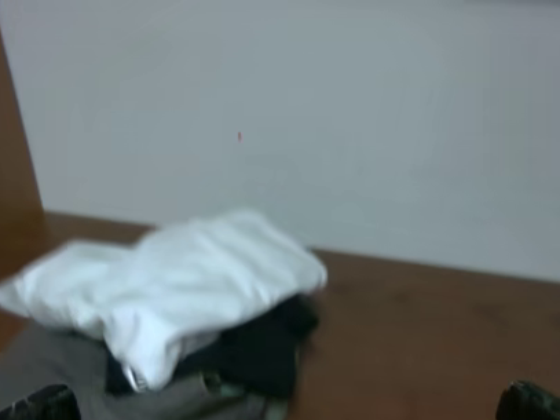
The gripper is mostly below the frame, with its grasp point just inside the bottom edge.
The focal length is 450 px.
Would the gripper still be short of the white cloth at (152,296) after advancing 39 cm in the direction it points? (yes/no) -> no
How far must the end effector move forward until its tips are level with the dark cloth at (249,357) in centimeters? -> 22.1 cm
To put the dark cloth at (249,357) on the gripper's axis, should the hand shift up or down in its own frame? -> down
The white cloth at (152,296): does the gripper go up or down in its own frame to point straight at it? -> down
